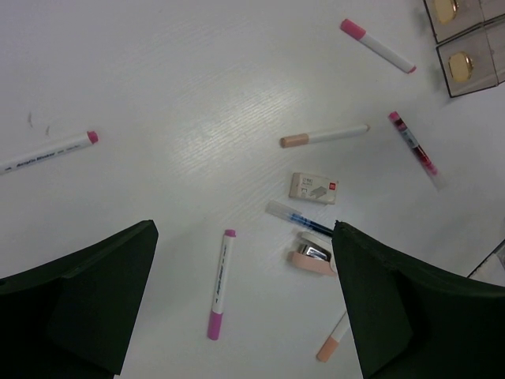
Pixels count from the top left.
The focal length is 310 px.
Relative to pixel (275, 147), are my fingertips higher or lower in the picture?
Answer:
The fingertips are lower in the picture.
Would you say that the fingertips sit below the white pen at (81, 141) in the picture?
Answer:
Yep.
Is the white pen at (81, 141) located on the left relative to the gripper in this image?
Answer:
yep
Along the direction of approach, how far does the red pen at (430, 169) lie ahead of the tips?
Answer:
About 0.223 m, forward only.
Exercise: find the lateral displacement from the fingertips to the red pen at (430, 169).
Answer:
0.261 m to the right, more or less.
